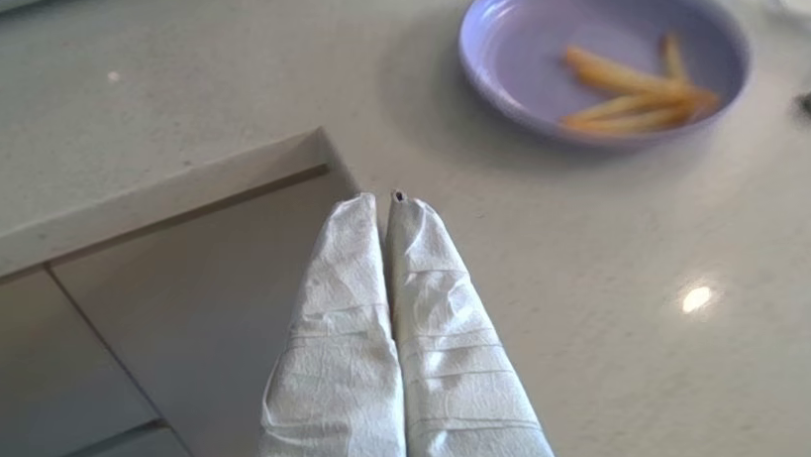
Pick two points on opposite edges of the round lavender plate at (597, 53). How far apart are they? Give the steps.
Real size ~ 19.6 cm
Endpoints: (460, 40), (748, 69)
Size in the image = sqrt((748 - 460)**2 + (69 - 40)**2) = 289 px
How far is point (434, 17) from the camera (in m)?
0.522
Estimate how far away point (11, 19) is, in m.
0.566
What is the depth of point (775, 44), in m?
0.473
